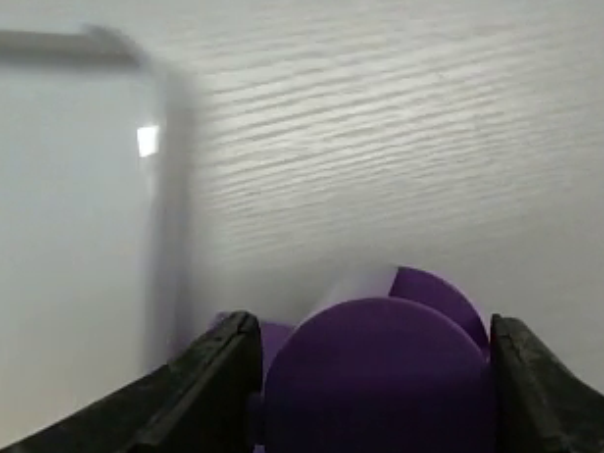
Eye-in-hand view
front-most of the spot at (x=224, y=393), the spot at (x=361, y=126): the spot at (x=224, y=393)
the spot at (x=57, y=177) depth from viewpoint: 23.8 cm
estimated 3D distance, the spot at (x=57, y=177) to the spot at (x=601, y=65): 16.7 cm
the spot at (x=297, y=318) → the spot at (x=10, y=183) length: 9.3 cm
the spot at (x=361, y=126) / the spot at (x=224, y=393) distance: 13.3 cm
